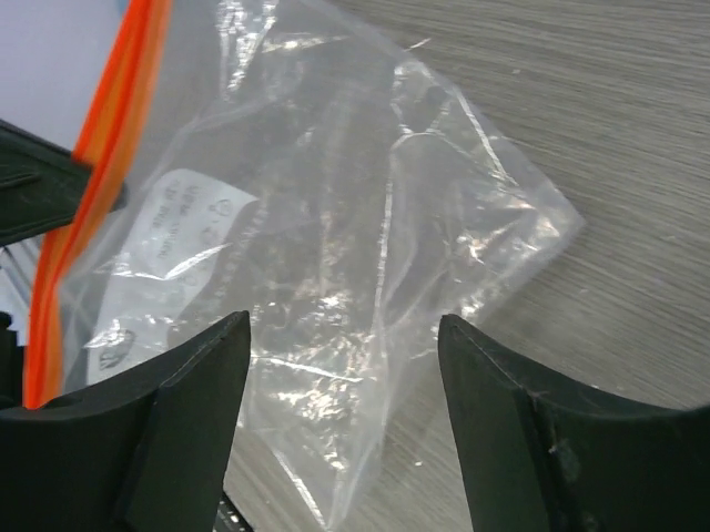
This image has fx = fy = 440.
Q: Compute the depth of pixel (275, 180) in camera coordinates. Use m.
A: The depth is 0.37 m.
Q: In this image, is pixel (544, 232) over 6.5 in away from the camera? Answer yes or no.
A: yes
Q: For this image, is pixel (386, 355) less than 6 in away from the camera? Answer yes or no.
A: no
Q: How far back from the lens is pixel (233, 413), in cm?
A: That's 13 cm.
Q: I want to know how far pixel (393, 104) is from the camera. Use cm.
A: That's 32 cm.
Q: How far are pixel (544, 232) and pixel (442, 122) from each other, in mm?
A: About 105 mm, straight-line.
